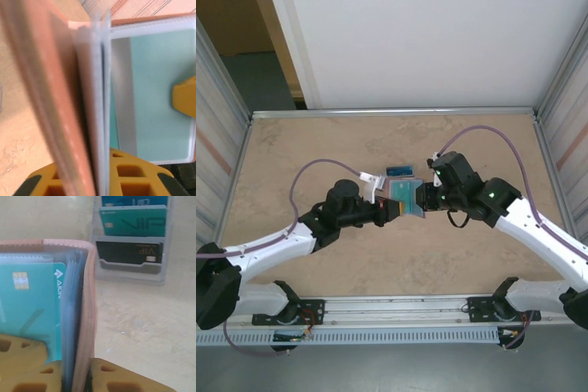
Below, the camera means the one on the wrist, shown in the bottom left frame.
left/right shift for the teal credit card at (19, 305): Left 3.6 cm.
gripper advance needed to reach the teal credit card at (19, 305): 4.1 cm.
